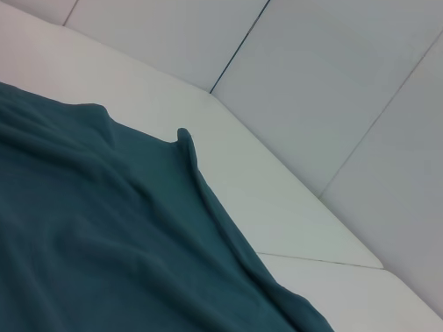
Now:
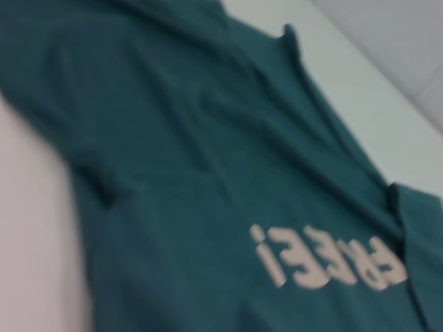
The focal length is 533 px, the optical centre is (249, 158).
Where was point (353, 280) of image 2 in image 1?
out of view
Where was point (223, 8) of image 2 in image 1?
[105, 116]
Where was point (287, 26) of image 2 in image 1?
[181, 131]
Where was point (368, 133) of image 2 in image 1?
[274, 245]
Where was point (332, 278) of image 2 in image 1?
out of view
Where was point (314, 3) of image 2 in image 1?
[216, 98]
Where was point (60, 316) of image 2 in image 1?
out of view
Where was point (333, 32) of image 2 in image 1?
[236, 130]
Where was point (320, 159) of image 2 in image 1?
[214, 295]
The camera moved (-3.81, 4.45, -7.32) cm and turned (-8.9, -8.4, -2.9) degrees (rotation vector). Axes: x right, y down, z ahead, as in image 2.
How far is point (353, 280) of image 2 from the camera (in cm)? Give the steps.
In image 1: out of view, so can't triangulate
Depth by eye ≈ 41.4 cm
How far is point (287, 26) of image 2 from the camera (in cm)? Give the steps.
In image 1: (181, 131)
Lens distortion: small
With the camera's turn undone = (181, 131) rotated by (8.9, 8.4, 2.9) degrees = (263, 46)
Shift in x = 263 − 287 = -24 px
Pixels from centre = 263 − 249 = 14 px
Depth = (focal length × move right − pixels from centre × move ahead) / shift = (533 × (-3.81) − 14 × (-7.32)) / (-24) = (-2030.73 − (-102.48)) / (-24) = -1928.25 / (-24) = 80.3 cm
